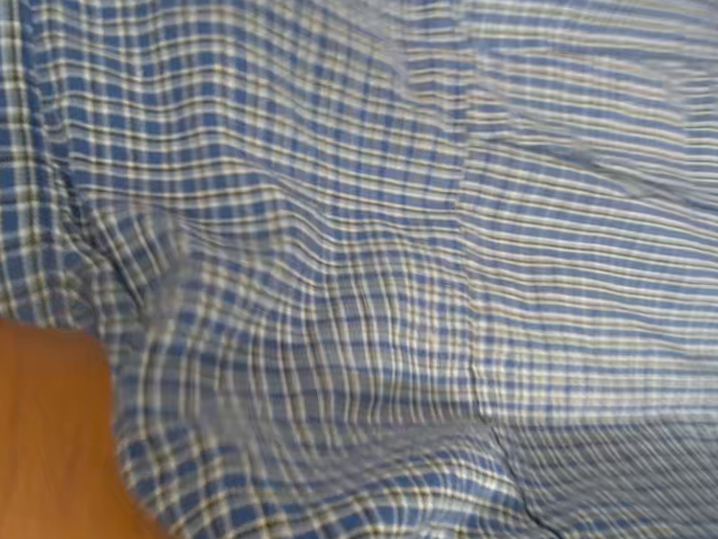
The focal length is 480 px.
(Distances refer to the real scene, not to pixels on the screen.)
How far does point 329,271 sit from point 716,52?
0.207 m

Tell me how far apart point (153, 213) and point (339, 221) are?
0.184 feet

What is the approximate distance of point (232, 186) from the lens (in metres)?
0.147

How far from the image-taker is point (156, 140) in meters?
0.144

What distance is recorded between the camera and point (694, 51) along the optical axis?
0.228 m

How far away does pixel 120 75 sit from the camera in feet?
0.471

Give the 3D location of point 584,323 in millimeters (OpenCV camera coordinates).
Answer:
(87, 20, 187)

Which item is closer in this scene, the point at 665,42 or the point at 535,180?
the point at 535,180

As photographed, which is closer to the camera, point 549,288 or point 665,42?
point 549,288

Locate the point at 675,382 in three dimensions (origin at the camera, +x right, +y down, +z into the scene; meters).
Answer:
(0.131, 0.044, 0.198)

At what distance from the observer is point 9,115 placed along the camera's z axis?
13.0 centimetres

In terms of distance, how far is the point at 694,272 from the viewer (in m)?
0.208

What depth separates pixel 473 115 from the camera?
18.3cm

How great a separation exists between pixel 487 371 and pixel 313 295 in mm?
67

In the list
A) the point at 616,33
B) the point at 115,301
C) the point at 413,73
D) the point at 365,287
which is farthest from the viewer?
the point at 616,33

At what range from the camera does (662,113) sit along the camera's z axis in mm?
213

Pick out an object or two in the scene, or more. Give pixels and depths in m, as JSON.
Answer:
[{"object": "cloth", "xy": [418, 268], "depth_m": 0.166}]

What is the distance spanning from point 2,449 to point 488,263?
0.157m
